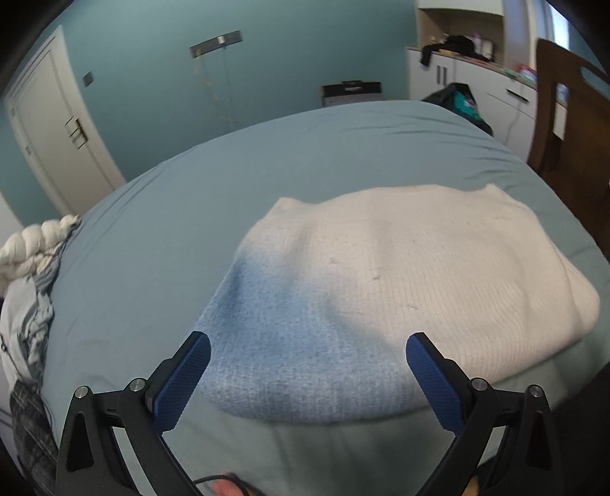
Prompt: Tell me if pixel (423, 444) is beyond 0.3 feet from the camera.
Response: yes

Prompt: What is the depth value of pixel (315, 100)?
Response: 4.8 feet

Prompt: Please tell me the depth of pixel (414, 430) as seen from the camera.
Response: 0.6 feet

Prompt: Looking at this photo, would you say pixel (169, 141) is nearer to the camera than pixel (236, 230)?
Response: no

Prompt: How far away does pixel (387, 90) sit from the point where this was shot?
Response: 5.0 feet

